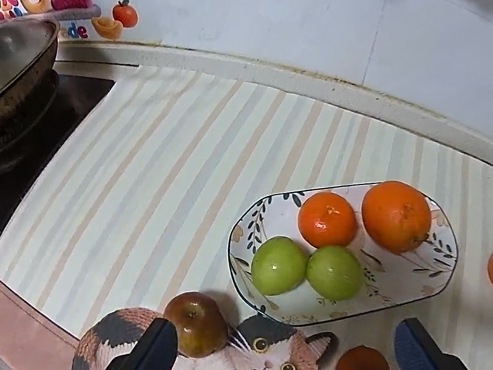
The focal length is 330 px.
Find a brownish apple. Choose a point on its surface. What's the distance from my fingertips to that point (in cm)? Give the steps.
Where the fingertips would meet: pixel (283, 316), depth ≈ 13.1 cm
Brownish apple: pixel (196, 324), depth ≈ 28.5 cm
Ahead = object depth - fingertip depth = 28.5 - 13.1 = 15.4 cm
Right of the fingertips ≈ -7.9 cm
Down from the fingertips ≈ 5.0 cm
Straight-line distance = √(ahead² + right² + down²) = √(15.4² + (-7.9)² + 5.0²) = 18.0 cm
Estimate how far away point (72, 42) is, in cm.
53.0
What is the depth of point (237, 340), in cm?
33.3
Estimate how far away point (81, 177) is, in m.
0.418
